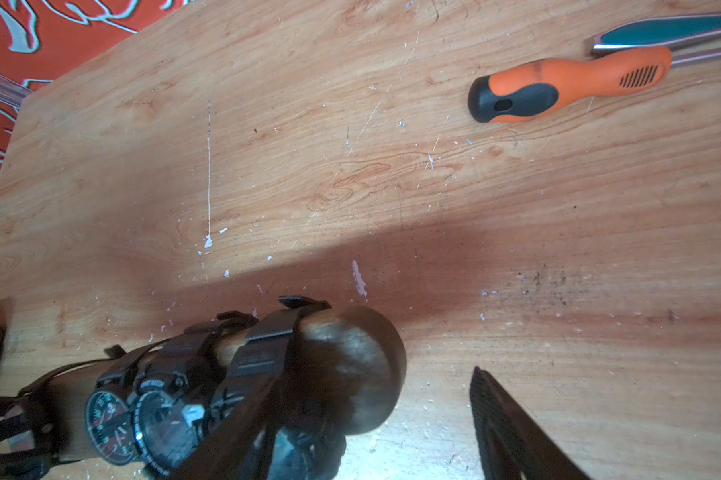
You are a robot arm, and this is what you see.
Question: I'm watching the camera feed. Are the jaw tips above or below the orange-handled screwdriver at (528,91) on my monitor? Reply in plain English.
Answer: The jaw tips appear below the orange-handled screwdriver at (528,91) in the picture.

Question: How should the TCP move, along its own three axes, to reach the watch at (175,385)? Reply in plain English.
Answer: Move the gripper 9.4 cm to the left, 2.7 cm down and 1.9 cm forward.

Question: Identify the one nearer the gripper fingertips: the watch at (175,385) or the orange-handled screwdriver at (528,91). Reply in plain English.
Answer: The watch sits closer.

